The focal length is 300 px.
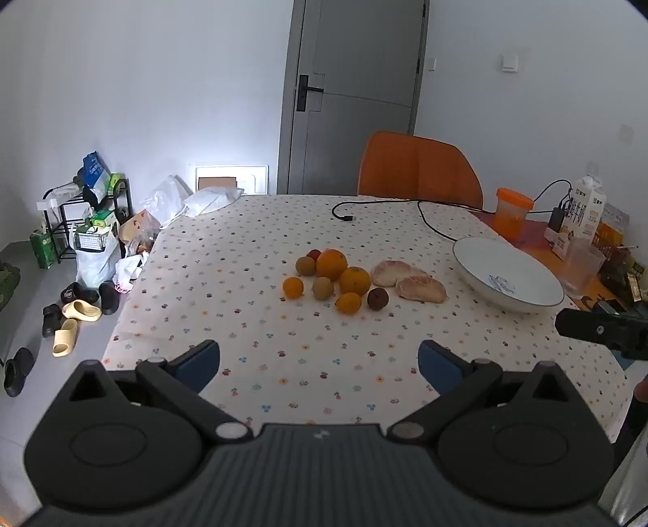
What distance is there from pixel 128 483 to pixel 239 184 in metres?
1.937

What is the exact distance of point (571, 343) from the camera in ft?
1.049

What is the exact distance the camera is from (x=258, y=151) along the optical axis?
1760 mm

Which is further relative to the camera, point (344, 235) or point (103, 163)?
point (103, 163)

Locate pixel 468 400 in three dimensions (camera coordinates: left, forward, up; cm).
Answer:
(-3.9, 6.8, -3.4)

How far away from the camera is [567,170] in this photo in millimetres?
791

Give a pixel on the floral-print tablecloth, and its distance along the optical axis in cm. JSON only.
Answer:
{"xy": [282, 365], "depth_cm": 27.4}

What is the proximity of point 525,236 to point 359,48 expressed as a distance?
1.561 m

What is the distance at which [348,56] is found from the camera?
1521 mm

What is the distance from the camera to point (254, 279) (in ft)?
1.271

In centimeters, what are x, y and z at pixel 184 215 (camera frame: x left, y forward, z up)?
(26.9, 54.3, 10.7)

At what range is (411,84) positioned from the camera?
5.536 feet

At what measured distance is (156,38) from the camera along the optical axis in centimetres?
119.4

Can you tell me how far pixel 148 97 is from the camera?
4.562 ft

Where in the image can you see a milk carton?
(587, 211)

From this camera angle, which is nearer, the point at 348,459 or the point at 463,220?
the point at 348,459

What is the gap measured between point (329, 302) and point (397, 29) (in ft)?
6.584

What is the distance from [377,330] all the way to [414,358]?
0.054 meters

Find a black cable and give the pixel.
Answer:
[422,214]

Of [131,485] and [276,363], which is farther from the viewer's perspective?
[276,363]
